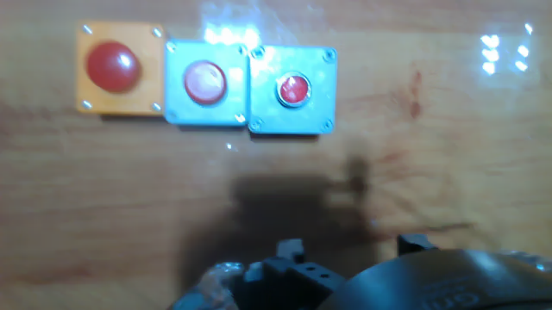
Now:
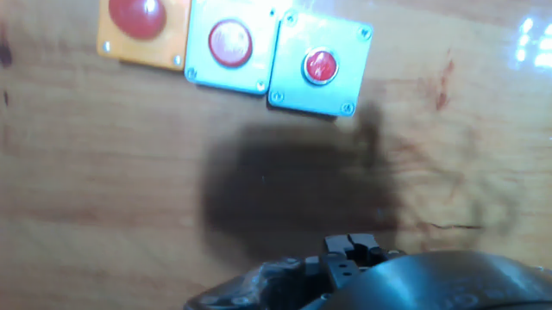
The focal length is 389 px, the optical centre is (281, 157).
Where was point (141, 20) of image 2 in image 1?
[117, 75]
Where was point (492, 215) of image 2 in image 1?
[482, 211]
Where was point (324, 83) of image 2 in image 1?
[300, 104]
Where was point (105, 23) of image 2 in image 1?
[83, 83]
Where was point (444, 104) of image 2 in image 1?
[419, 112]
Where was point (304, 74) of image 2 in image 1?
[280, 99]
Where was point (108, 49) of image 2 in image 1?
[88, 106]
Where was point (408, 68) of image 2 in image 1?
[377, 82]
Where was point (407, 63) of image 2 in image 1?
[375, 78]
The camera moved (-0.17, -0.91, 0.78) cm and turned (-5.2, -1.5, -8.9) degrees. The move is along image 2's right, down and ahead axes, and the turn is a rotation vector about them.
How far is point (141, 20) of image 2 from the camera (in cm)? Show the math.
In image 1: (117, 75)
Lens distortion: small
With the camera's turn undone = (117, 75) rotated by (5.2, 1.5, 8.9) degrees = (142, 14)
Shift in y = 14 − 20 = -6 px, too small to triangulate
Depth by eye ≈ 30.0 cm
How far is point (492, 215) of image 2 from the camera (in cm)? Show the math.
In image 1: (482, 211)
Lens distortion: small
With the camera's turn undone = (482, 211) rotated by (5.2, 1.5, 8.9) degrees = (484, 207)
Shift in x = 484 − 492 = -8 px, too small to triangulate
Depth by eye ≈ 44.9 cm
